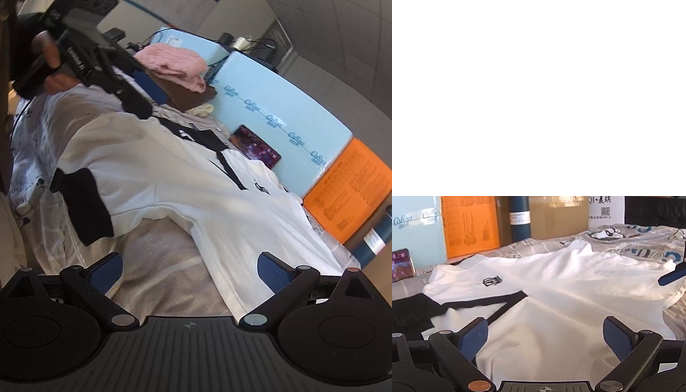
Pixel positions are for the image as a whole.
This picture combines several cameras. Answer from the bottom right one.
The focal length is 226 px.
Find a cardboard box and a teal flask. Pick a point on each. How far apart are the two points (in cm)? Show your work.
Cardboard box: at (555, 200), depth ≈ 83.9 cm
Teal flask: at (519, 209), depth ≈ 68.7 cm
Difference across the image ≈ 14.1 cm
Depth difference = 83.9 − 68.7 = 15.2 cm
Straight-line distance = √(difference across the image² + depth difference²) = √(14.1² + 15.2²) = 20.7 cm
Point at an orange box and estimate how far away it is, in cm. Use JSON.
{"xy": [469, 209], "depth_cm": 66.0}
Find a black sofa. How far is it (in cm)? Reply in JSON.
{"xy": [666, 212], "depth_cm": 174.4}
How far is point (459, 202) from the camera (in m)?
0.637
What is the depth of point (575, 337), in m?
0.216
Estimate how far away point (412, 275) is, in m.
0.479
